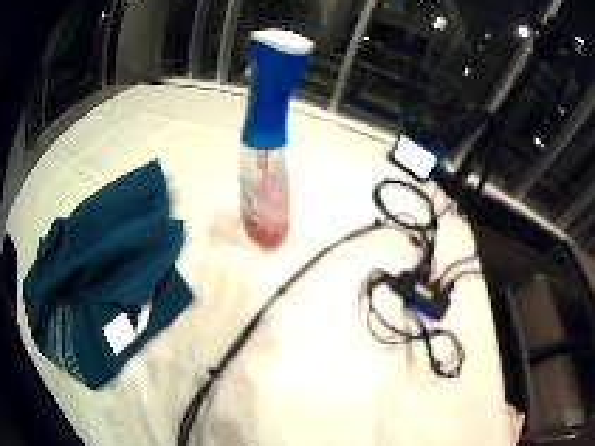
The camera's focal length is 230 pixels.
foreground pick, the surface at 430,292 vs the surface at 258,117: The surface at 258,117.
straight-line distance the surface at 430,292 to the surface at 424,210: 0.223 m.
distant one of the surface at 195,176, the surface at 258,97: The surface at 195,176.
